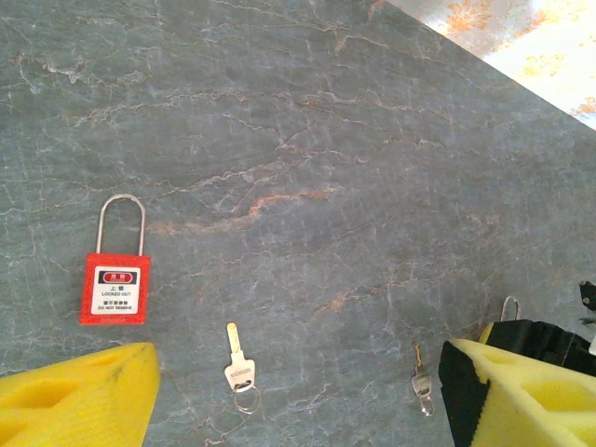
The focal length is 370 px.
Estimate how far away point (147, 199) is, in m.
0.271
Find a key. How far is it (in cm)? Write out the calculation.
Position in the image: (421, 381)
Endpoints: (418, 343), (424, 414)
Apparent size = sqrt((424 - 418)^2 + (414 - 343)^2) = 71 px
Actual size: about 6.8 cm
Distance = focal length * actual size / apparent size = 370 * 6.8 / 71 = 35.4 cm
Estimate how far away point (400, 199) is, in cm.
38.5
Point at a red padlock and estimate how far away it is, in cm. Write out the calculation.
Position in the image: (116, 278)
Endpoints: (112, 324), (123, 194)
Apparent size = sqrt((123 - 112)^2 + (324 - 194)^2) = 130 px
Actual size: about 8.9 cm
Distance = focal length * actual size / apparent size = 370 * 8.9 / 130 = 25.3 cm
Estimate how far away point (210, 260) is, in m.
0.287
